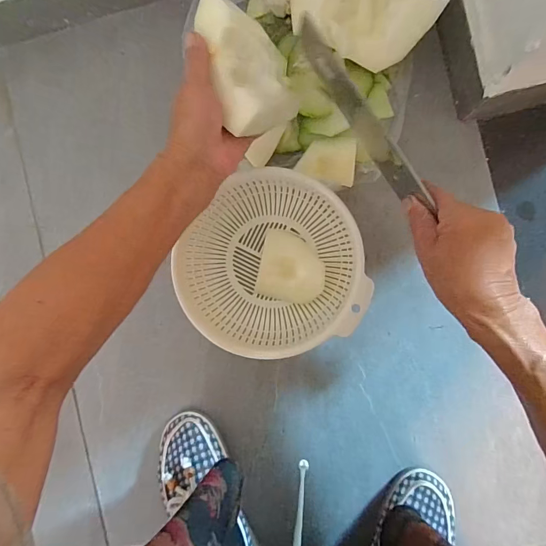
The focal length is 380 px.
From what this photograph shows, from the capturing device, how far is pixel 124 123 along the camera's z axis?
51.0 cm

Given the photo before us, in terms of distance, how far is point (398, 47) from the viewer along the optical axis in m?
0.41

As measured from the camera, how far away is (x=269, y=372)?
50.9 cm

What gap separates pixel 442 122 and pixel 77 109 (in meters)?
0.49

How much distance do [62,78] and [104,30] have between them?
0.287ft

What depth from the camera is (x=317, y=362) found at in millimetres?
503

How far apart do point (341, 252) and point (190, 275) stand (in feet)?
0.62

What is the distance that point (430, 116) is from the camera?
19.51 inches

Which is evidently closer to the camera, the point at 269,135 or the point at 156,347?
the point at 269,135

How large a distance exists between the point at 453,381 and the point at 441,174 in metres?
0.27

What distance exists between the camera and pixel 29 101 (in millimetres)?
517

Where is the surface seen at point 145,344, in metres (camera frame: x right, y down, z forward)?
(-0.172, 0.095, 0.515)

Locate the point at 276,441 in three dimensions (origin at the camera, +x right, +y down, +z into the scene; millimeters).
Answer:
(4, 219, 509)

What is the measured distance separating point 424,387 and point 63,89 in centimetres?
62.7

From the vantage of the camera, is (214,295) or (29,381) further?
(214,295)

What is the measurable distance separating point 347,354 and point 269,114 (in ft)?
1.02

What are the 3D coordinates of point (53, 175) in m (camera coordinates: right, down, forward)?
(-0.304, -0.136, 0.518)

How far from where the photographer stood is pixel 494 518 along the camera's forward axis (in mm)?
499

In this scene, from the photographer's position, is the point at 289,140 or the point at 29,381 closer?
the point at 29,381

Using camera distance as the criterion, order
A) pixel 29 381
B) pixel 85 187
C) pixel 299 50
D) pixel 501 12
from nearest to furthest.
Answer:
pixel 29 381 < pixel 501 12 < pixel 299 50 < pixel 85 187

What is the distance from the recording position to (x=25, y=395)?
24.2 cm

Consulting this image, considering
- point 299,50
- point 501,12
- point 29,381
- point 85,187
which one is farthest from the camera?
point 85,187

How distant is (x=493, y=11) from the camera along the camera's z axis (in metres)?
0.38
